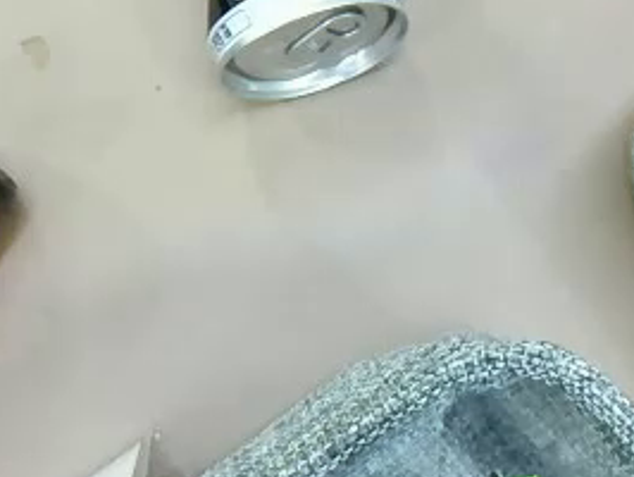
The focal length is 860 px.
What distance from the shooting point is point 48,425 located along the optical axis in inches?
9.68

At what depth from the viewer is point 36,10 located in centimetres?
26.7

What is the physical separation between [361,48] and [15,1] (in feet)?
0.381

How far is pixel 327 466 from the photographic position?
173mm

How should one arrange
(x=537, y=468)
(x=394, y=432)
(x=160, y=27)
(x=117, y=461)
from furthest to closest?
(x=160, y=27) > (x=117, y=461) > (x=537, y=468) > (x=394, y=432)

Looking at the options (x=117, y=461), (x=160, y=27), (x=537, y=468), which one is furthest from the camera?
(x=160, y=27)

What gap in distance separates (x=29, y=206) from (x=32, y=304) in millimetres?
31

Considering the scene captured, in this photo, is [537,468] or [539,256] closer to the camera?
[537,468]

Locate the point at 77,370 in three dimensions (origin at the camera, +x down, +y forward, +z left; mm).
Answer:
(39, 248, 71)

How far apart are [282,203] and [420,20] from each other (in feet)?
0.237

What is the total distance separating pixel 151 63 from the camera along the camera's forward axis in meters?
0.263

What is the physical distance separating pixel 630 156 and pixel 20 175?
0.189 m

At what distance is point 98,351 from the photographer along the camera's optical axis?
249 millimetres

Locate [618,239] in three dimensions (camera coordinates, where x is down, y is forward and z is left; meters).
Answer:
(-0.001, 0.251, -0.091)

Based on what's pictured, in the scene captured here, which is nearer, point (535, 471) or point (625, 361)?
point (535, 471)

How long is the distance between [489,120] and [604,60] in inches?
1.72

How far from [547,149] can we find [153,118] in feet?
0.393

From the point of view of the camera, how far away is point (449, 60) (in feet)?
0.855

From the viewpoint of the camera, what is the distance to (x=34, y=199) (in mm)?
257

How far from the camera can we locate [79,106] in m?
0.261

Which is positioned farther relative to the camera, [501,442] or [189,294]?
[189,294]

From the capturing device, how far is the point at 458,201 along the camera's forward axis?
25.4 centimetres

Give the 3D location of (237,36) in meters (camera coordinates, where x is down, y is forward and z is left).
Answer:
(-0.052, 0.217, 0.020)
